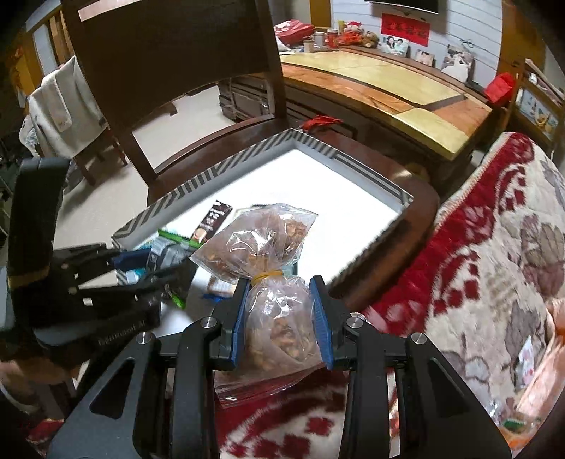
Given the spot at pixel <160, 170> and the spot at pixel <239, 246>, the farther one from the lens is the spot at pixel <160, 170>.
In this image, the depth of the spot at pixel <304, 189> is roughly 291 mm.
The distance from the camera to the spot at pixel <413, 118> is 384 mm.
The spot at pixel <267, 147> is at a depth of 324 mm.
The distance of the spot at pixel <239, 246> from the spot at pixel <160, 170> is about 348 mm.
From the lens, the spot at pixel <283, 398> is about 164 mm away.
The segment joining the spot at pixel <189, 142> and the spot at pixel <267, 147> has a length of 1171 mm.
